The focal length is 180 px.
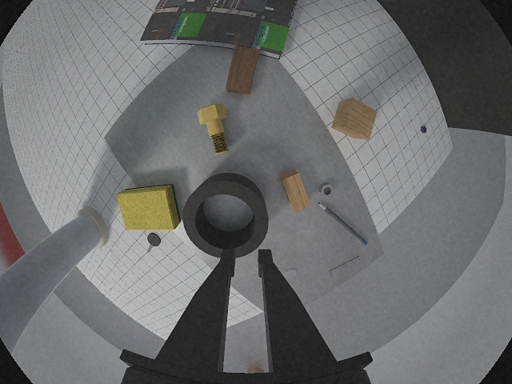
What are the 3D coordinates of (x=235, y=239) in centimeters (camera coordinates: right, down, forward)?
(-2.9, 6.8, 25.3)

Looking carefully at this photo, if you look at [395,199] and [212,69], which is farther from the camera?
[395,199]

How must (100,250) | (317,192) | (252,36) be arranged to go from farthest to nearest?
1. (100,250)
2. (317,192)
3. (252,36)

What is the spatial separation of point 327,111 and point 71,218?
0.554 metres

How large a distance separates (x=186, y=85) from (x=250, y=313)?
442 mm

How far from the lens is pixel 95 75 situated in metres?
0.187

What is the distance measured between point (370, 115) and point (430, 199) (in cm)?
182.5

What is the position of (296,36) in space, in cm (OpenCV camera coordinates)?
(5.9, -22.7, 19.5)

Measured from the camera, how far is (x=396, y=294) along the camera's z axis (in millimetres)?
1566

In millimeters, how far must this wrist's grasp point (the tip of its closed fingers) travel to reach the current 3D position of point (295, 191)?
129

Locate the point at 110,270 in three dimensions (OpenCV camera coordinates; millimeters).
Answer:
(-338, 183, 304)

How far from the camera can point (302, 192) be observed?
24.2cm

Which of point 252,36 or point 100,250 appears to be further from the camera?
point 100,250

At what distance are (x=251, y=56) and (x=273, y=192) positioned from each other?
190mm

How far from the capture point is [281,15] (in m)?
0.170

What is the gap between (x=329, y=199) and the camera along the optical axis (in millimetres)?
269

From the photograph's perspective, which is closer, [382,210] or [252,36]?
[252,36]

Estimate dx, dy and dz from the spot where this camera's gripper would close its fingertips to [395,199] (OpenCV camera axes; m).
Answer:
(0.270, -0.035, 0.138)

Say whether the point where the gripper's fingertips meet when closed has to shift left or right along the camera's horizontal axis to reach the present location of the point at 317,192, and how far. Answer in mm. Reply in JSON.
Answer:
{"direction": "right", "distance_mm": 99}

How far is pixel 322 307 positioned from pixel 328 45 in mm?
1945

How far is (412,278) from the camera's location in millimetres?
1504

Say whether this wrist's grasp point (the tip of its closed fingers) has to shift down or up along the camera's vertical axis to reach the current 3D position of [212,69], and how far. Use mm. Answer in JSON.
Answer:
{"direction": "up", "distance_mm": 218}

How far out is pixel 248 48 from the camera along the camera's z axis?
7.33 inches

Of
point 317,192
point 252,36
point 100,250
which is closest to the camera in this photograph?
point 252,36

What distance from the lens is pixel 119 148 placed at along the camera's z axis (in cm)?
23.2

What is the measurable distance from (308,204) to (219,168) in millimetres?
133

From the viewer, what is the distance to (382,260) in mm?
1345
